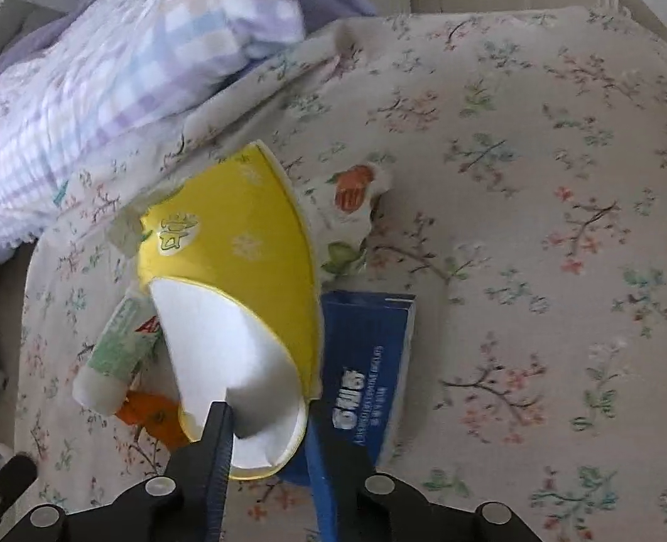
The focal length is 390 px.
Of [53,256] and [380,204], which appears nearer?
[380,204]

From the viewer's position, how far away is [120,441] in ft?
0.751

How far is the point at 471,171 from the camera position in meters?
0.224

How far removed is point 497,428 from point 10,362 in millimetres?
1350

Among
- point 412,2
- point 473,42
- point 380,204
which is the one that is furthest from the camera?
point 412,2

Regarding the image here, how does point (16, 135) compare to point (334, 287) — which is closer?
point (334, 287)

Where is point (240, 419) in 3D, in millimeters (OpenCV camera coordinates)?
(-30, 49, 120)

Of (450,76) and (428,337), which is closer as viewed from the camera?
(428,337)

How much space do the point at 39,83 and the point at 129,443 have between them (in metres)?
0.744

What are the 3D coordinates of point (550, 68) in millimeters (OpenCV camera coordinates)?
(169, -155, 231)

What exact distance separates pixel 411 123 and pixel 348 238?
110 mm

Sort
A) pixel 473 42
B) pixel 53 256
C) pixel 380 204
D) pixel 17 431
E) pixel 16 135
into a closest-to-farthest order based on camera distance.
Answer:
pixel 380 204, pixel 473 42, pixel 17 431, pixel 53 256, pixel 16 135

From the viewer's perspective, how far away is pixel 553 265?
0.606ft

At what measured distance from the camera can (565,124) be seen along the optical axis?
8.37 inches

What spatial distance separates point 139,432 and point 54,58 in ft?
3.124

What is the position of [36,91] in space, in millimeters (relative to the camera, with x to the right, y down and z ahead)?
(-494, -340, 478)

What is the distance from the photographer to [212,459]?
0.082m

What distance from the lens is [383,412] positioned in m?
0.149

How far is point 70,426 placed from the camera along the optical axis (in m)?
0.255

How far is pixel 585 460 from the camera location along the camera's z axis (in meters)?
0.138

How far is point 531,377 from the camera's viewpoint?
16.6 cm

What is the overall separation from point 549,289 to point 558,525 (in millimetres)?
116

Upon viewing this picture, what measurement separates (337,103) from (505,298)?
0.636 feet
